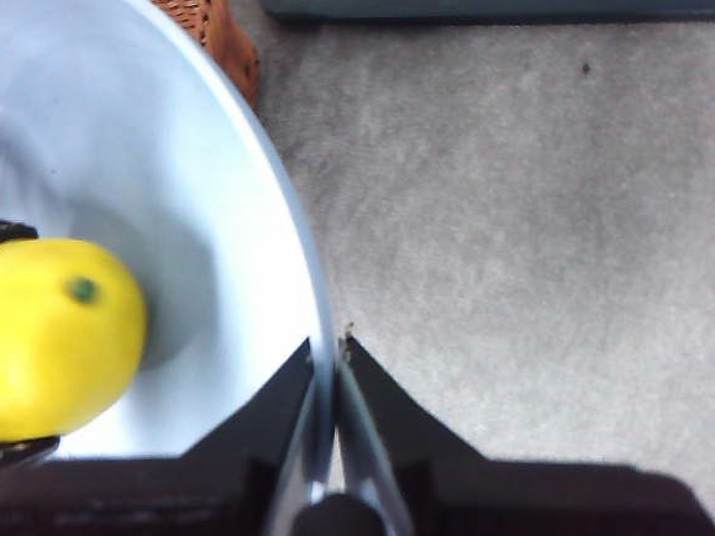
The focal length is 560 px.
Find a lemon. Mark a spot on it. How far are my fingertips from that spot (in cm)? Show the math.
Where the fingertips would meet: at (334, 376), depth ≈ 12.3 cm
Lemon: at (36, 327), depth ≈ 15.0 cm
Ahead = object depth − fingertip depth = 15.0 − 12.3 = 2.7 cm
Right of the fingertips ≈ -8.0 cm
Down from the fingertips ≈ -0.7 cm
Distance = √(ahead² + right² + down²) = √(2.7² + (-8.0)² + (-0.7)²) = 8.5 cm
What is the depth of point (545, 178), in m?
0.236
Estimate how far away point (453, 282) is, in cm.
26.0
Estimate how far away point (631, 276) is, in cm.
21.5
